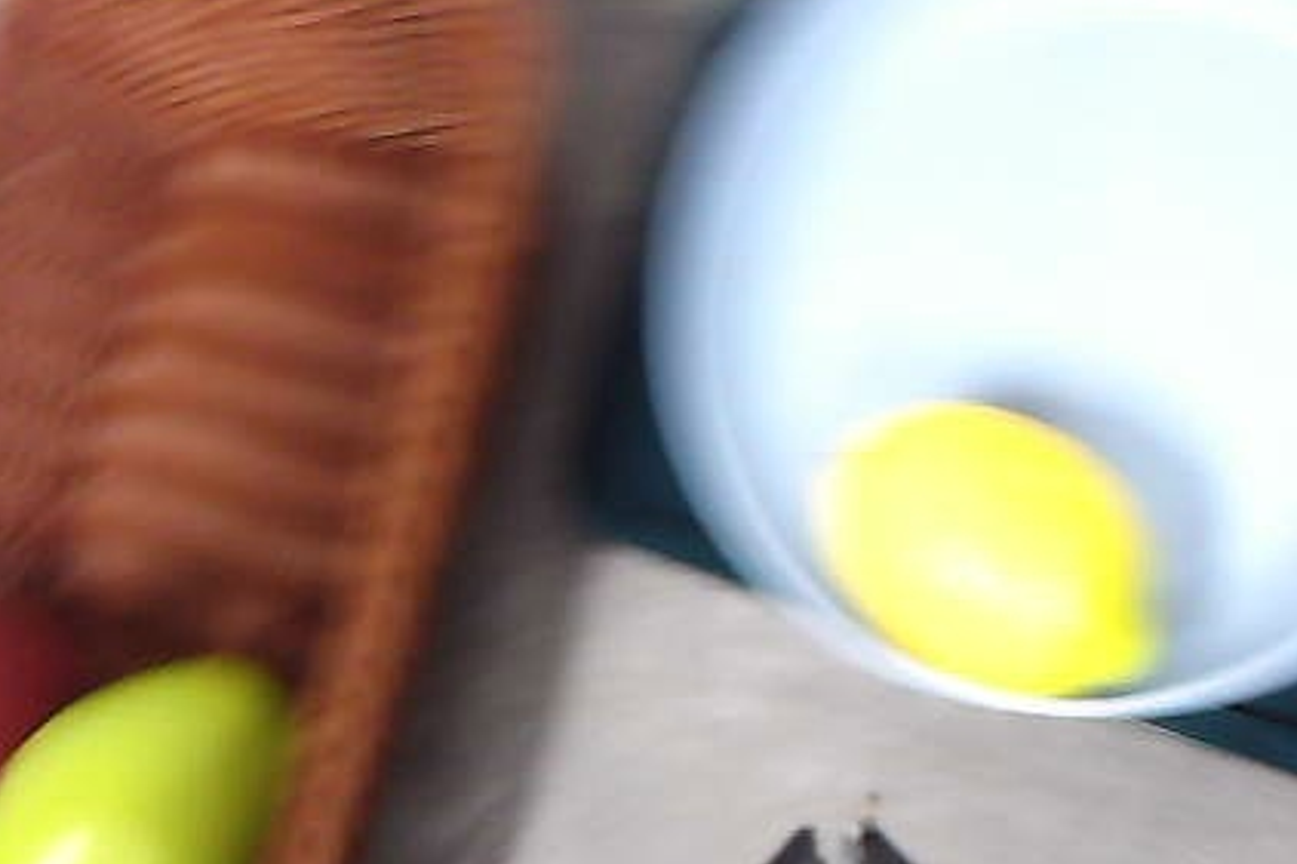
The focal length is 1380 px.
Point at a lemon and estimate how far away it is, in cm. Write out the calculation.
Location: (978, 530)
Edge pixels: (822, 548), (1151, 548)
Size in the image = 1151 - 822 = 329 px
Real size ≈ 6.9 cm
Depth = focal length · real size / size in the image = 1380 · 6.9 / 329 = 28.9 cm
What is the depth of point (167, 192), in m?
0.429
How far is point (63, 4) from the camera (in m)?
0.386
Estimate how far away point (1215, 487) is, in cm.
31.1
